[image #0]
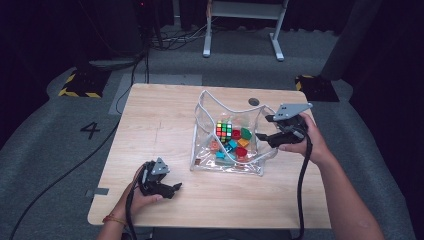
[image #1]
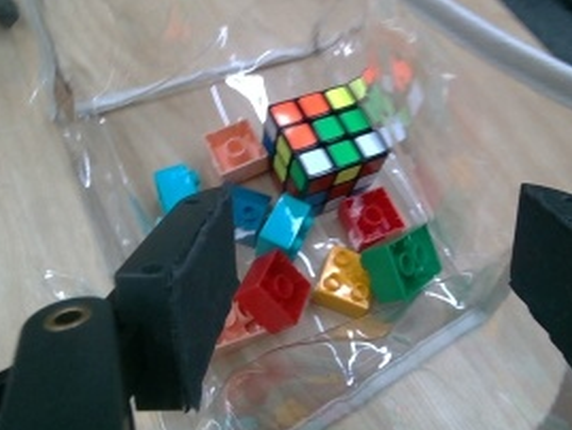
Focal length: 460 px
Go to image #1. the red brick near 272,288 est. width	37 millimetres
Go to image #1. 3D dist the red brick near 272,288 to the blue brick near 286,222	39 millimetres
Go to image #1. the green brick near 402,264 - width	41 millimetres
